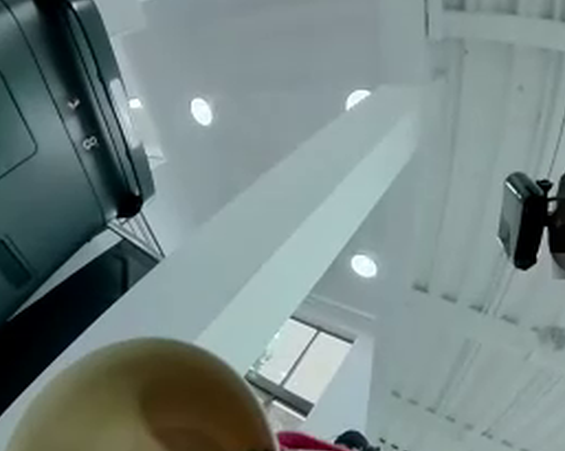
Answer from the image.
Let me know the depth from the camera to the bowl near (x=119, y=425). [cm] roughly 11.2 cm
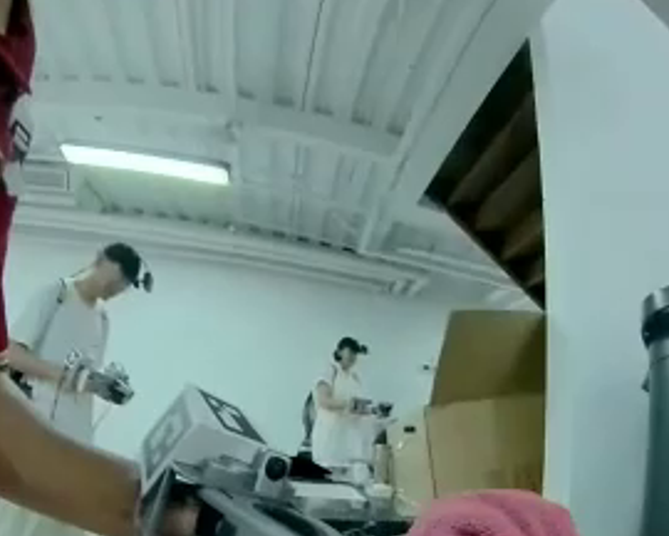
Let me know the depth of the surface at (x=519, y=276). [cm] roughly 256.0 cm
